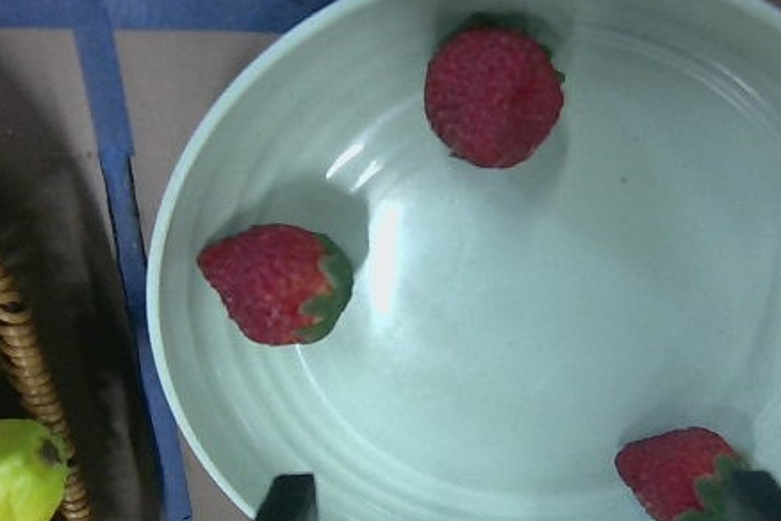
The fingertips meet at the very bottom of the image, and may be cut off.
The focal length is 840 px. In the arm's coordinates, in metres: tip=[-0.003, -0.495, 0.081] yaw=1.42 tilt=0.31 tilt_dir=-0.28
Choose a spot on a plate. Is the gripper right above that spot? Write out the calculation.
Plate: at (710, 254)
Where the gripper would land: (519, 299)
Error right in the image ≈ 0.050 m
Error up in the image ≈ 0.014 m
Image right, in the arm's axes = (cos(yaw), sin(yaw)) = (cos(1.42), sin(1.42)) = (0.150, 0.989)
Image up, in the arm's axes = (-sin(yaw), cos(yaw)) = (-0.989, 0.150)
Move = error right · image right + error up · image up = 0.050 · (0.150, 0.989) + 0.014 · (-0.989, 0.150) = (-0.006, 0.052) m
New position = tip + move = (-0.003, -0.495) + (-0.006, 0.052) = (-0.009, -0.443) m
Length of the move = √((-0.006)² + 0.052²) = 0.052 m
Lined up (within 0.02 m)? 0.052 ≥ 0.02, so no
